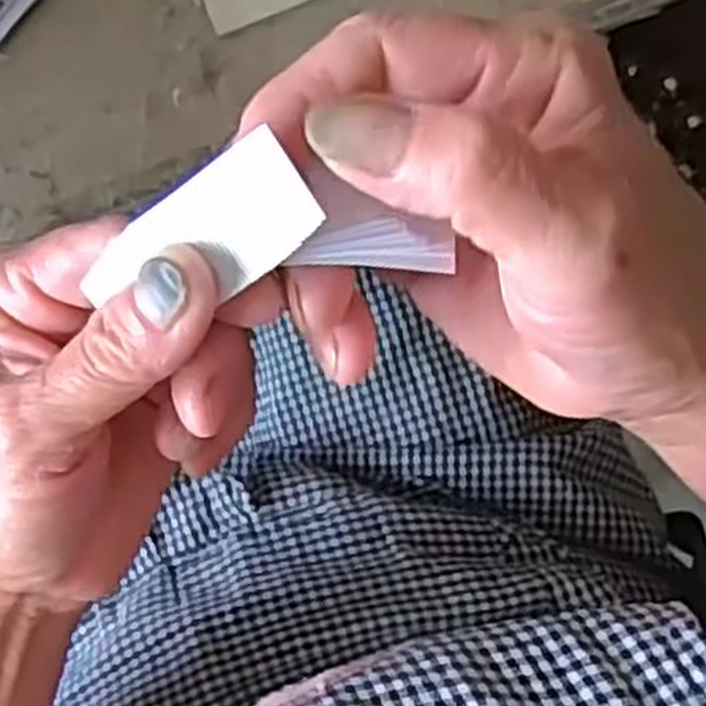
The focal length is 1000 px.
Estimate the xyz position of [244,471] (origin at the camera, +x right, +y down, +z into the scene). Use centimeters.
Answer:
(-4.3, 4.6, 37.8)

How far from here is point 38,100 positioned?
0.275 metres

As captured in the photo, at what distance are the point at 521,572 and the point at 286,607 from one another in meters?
0.083

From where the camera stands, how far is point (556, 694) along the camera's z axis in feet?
0.729

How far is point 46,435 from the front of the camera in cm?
20.6

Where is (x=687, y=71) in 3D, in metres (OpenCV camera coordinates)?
(0.276, -0.234, 0.938)

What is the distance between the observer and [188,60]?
28.1cm

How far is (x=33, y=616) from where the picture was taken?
248 mm

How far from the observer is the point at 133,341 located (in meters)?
0.202

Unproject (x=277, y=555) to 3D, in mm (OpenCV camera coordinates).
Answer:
(-28, 74, 356)

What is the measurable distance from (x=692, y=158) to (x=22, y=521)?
2.780 feet

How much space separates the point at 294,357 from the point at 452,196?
0.740 feet

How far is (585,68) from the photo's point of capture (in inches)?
8.28

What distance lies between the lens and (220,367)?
0.221 meters

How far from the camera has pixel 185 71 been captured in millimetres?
281

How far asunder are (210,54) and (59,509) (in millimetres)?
137
